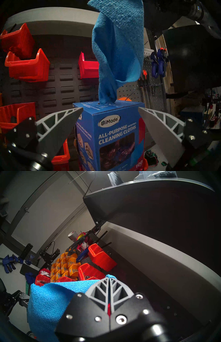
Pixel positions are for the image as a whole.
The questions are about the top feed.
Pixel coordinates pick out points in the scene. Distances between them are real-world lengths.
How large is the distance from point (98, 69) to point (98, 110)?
0.469ft

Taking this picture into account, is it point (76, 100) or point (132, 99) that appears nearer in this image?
point (76, 100)

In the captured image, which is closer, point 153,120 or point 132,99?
point 153,120

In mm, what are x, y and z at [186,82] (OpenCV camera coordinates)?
(398, -15, 378)

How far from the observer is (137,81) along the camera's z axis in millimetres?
520

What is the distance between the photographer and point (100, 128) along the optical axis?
6.54 inches

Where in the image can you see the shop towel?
(118,50)

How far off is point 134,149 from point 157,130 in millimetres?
204

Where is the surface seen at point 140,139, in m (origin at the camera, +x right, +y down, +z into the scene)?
(0.088, 0.157, 0.228)

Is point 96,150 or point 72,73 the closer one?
point 96,150

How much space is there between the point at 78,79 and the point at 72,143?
0.28 metres

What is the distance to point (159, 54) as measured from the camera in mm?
488

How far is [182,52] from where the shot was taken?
0.37 metres

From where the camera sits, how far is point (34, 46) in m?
0.30

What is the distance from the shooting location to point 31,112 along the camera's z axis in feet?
0.77

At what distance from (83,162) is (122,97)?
1.092 ft

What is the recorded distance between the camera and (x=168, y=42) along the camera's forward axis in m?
0.41

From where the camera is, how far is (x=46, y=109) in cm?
30.1

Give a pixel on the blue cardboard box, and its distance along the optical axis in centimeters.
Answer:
(114, 133), 18.3 centimeters
